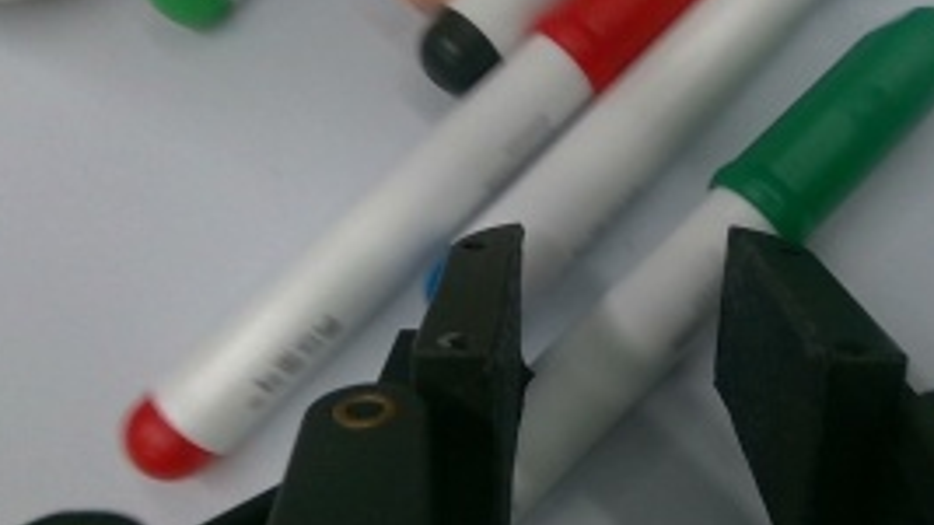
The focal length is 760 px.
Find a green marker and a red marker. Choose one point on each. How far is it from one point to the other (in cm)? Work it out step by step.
Green marker: at (809, 159), depth ~ 11.5 cm
Red marker: at (222, 397), depth ~ 11.3 cm
Offset in the image plane ~ 9.5 cm
Depth offset = 11.5 - 11.3 = 0.2 cm
Straight-line distance = sqrt(offset in the image plane**2 + depth offset**2) = sqrt(9.5**2 + 0.2**2) = 9.5 cm
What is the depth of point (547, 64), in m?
0.12
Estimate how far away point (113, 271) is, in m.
0.13
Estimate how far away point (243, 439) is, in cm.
11.7
